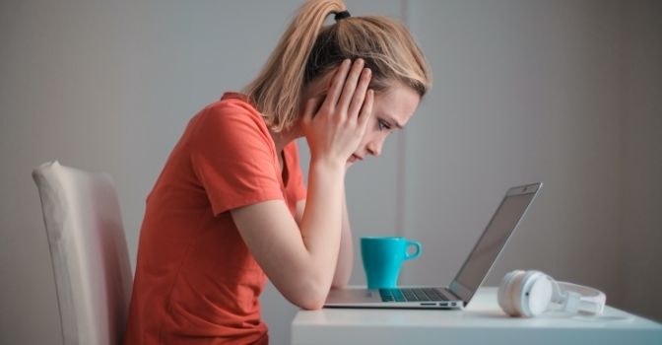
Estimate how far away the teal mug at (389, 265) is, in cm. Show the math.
Edges: (360, 251), (422, 251)
Real size ≈ 11.6 cm
Size in the image = 422 - 360 = 62 px
Focal length ≈ 660 px
Depth = focal length * real size / size in the image = 660 * 11.6 / 62 = 123.5 cm
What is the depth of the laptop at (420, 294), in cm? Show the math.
Edges: (325, 307), (541, 183)
Real size ≈ 40.5 cm
Size in the image = sqrt((541 - 325)^2 + (307 - 183)^2) = 249 px
Depth = focal length * real size / size in the image = 660 * 40.5 / 249 = 107.3 cm
